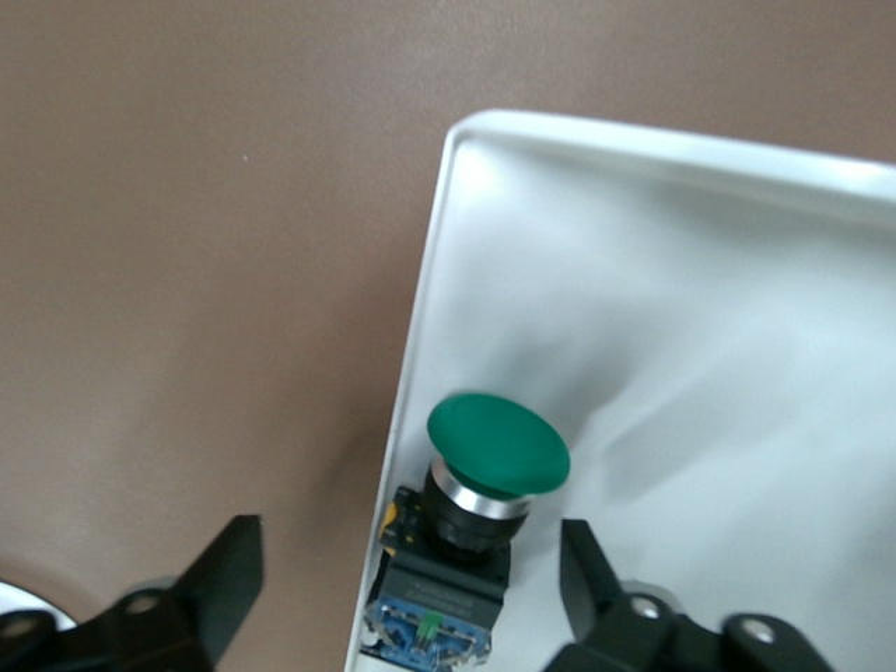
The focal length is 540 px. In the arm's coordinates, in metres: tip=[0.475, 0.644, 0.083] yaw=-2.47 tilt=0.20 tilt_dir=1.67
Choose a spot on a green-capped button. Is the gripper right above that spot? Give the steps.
Green-capped button: pixel (497, 445)
Going straight down, the gripper lands at: (430, 477)
Gap right in the picture ≈ 0.024 m
Gap up in the picture ≈ 0.011 m
Picture right, in the arm's axes = (cos(yaw), sin(yaw)) = (cos(-2.47), sin(-2.47)) = (-0.783, -0.622)
Picture up, in the arm's axes = (-sin(yaw), cos(yaw)) = (0.622, -0.783)
Move = gap right × picture right + gap up × picture up = 0.024 × (-0.783, -0.622) + 0.011 × (0.622, -0.783) = (-0.012, -0.024) m
New position = tip + move = (0.475, 0.644) + (-0.012, -0.024) = (0.463, 0.620) m
Length of the move = √((-0.012)² + (-0.024)²) = 0.027 m
Lined up (within 0.02 m)? 0.027 ≥ 0.02, so no
